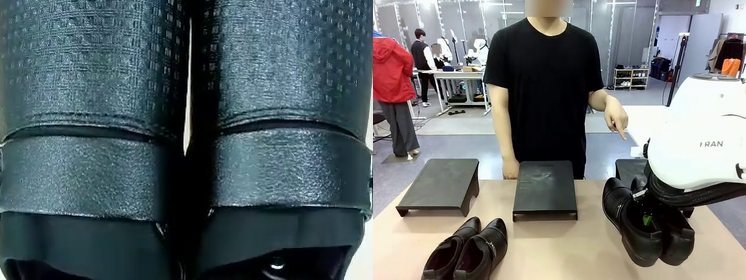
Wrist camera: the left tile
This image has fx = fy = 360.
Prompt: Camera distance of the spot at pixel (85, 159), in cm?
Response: 9.1

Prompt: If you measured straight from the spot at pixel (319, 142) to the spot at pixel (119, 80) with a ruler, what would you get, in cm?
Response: 5.6

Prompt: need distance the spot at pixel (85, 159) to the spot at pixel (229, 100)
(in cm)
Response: 4.3

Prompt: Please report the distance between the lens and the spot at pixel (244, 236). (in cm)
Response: 9.2

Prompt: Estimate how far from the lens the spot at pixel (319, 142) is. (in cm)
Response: 9.3

